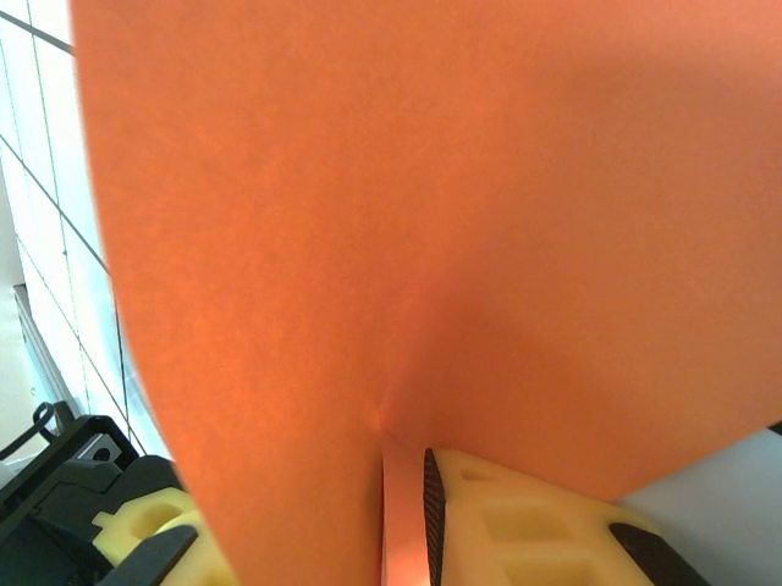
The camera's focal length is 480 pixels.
In its own frame, the gripper should go toward the orange sheet near <473, 226> by 10 millimetres to the right and 49 millimetres up.
As far as I can tell, the orange sheet near <473, 226> is 73 millimetres from the camera.
